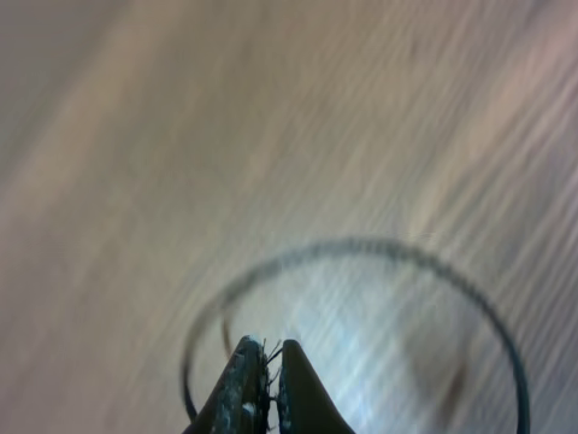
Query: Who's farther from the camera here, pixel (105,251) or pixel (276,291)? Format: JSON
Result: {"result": "pixel (105,251)"}
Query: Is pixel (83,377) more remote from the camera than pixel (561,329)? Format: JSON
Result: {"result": true}
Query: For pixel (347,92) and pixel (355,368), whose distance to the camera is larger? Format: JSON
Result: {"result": "pixel (347,92)"}
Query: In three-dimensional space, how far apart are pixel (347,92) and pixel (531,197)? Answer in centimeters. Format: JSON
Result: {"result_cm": 14.1}
